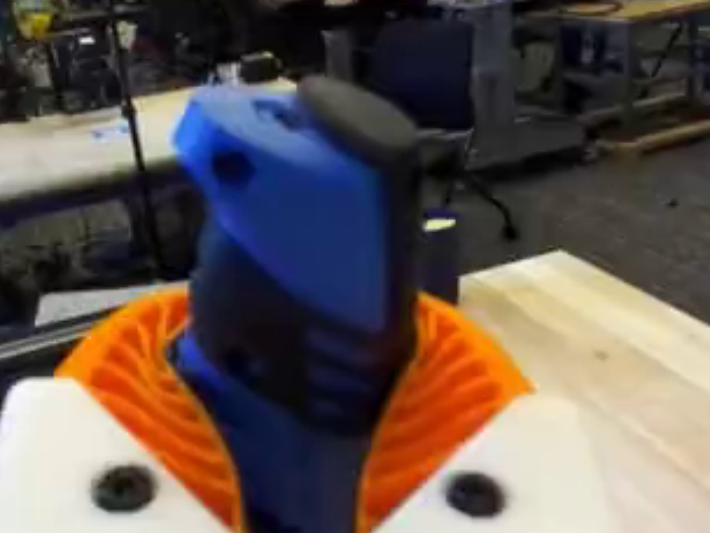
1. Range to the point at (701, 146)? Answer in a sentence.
It's 4.46 metres away.
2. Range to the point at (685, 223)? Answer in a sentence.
It's 3.58 metres away.
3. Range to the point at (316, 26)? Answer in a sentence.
It's 5.00 metres away.
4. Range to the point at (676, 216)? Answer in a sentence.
It's 3.64 metres away.
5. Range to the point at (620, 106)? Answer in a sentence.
It's 4.56 metres away.
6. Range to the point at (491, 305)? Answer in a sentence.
It's 0.97 metres away.
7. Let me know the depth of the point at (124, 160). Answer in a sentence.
Its depth is about 2.18 metres.
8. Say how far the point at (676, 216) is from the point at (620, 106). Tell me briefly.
Looks like 1.12 metres.
